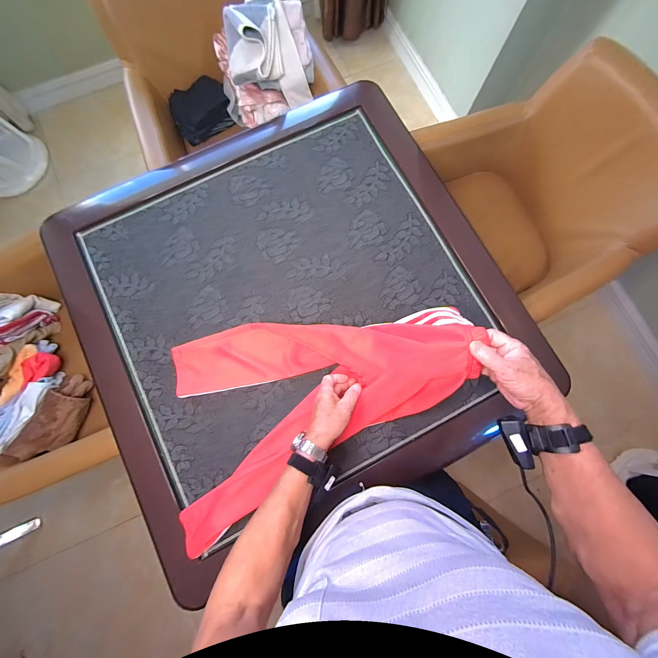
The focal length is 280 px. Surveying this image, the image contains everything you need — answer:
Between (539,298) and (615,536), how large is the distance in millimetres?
666

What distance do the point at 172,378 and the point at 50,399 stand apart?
461 millimetres

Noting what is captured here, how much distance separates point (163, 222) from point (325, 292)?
438mm

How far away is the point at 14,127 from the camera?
1507 mm

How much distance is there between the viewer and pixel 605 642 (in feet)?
0.618

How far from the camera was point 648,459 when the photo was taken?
1.210 m

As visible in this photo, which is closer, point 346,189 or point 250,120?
point 346,189

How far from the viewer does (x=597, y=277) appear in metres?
0.775

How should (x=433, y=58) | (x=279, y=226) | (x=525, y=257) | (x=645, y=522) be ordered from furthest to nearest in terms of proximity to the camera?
1. (x=433, y=58)
2. (x=525, y=257)
3. (x=279, y=226)
4. (x=645, y=522)

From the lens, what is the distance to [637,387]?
4.189 ft

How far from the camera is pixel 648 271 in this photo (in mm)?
1234

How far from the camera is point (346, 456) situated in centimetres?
59.4

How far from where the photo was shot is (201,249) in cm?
68.7

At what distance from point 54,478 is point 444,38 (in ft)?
7.761

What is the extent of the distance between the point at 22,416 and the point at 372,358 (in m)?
0.983

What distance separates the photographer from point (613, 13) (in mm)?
1000

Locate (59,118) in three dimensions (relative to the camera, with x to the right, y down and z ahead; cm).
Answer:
(-143.7, -112.3, 149.1)

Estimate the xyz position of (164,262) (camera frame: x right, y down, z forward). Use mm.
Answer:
(-398, -161, 677)

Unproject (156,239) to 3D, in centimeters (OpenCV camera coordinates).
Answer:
(-42.2, -21.9, 68.4)

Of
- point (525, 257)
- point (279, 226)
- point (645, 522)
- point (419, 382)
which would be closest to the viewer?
point (645, 522)

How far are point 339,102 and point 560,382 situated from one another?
905mm

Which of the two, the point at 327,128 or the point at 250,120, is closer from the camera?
the point at 327,128

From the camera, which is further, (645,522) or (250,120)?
(250,120)
